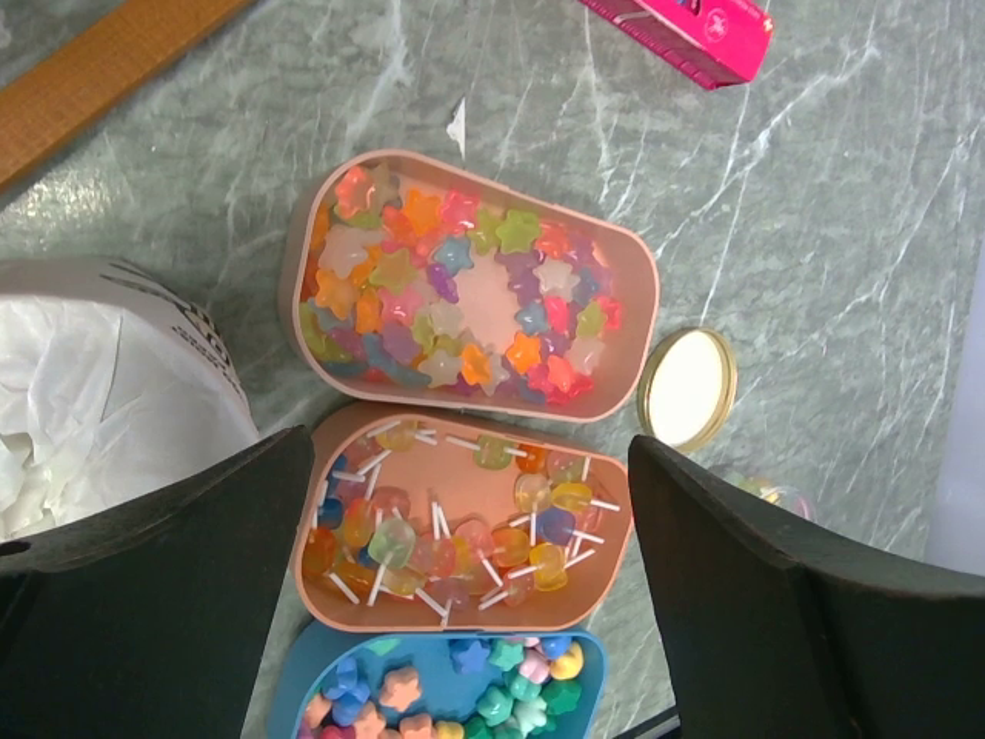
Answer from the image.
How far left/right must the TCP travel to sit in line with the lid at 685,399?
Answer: 138 mm right
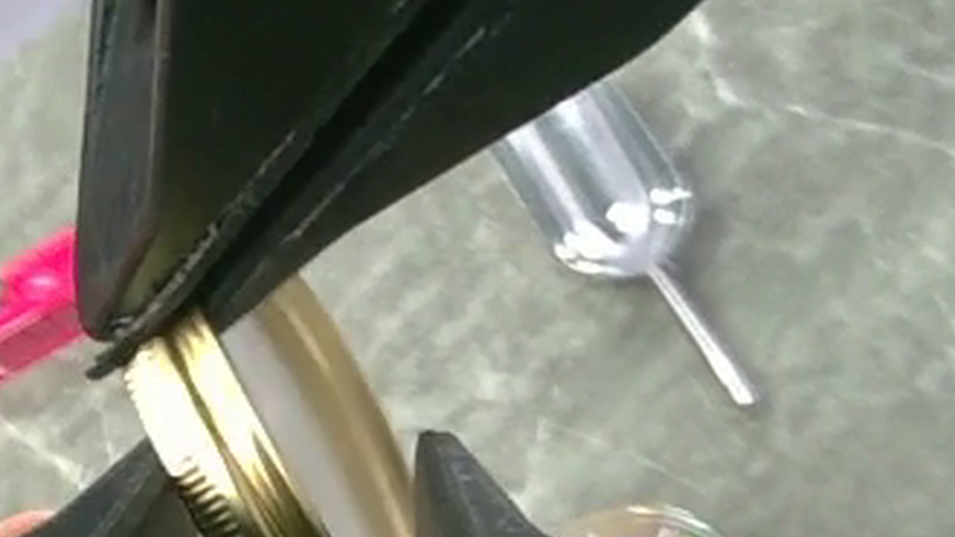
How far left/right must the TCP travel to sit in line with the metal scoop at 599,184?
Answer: 109 mm right
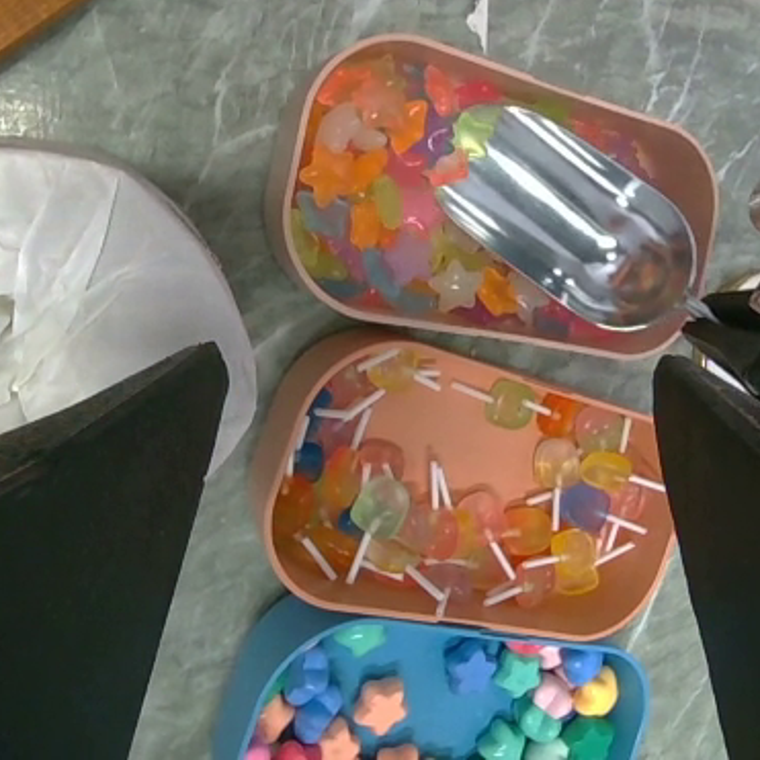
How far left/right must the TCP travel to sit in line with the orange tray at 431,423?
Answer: 10 mm left
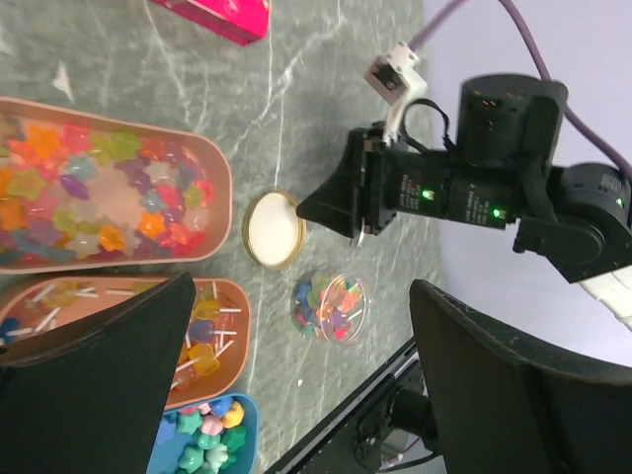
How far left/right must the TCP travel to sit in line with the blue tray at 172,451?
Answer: 121 mm left
